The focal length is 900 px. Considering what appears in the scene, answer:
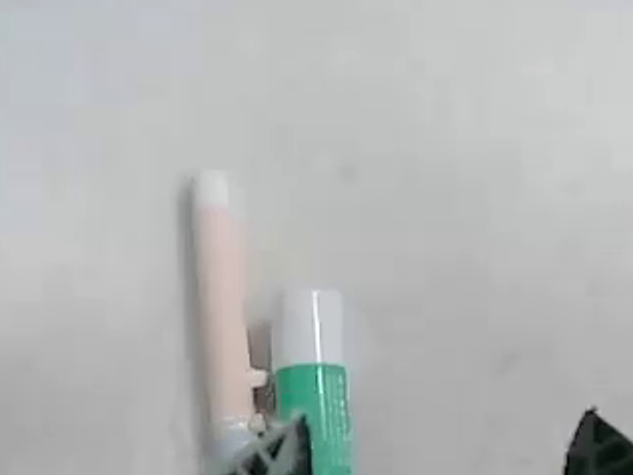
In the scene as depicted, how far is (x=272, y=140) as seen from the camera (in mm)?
274

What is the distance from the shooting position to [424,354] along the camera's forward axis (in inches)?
9.75

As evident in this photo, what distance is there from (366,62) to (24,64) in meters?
0.105

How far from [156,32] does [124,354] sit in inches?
4.11

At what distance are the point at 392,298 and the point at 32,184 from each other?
0.363ft

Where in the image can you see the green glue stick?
(316, 448)

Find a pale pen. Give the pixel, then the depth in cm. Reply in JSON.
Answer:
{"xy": [216, 294], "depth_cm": 25.3}

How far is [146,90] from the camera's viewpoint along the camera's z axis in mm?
282

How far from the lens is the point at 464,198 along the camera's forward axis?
26.6cm

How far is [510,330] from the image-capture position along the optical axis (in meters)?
0.250

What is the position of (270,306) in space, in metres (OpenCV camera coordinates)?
(-0.013, 0.019, 0.253)

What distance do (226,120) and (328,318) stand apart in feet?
0.236

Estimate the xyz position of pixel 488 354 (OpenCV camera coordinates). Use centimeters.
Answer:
(4.8, 3.2, 24.7)

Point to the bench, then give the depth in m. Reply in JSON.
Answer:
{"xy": [522, 24], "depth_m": 0.289}

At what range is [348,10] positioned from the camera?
0.957ft

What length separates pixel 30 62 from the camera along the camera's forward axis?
28.6 cm

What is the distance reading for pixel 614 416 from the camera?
0.240 meters
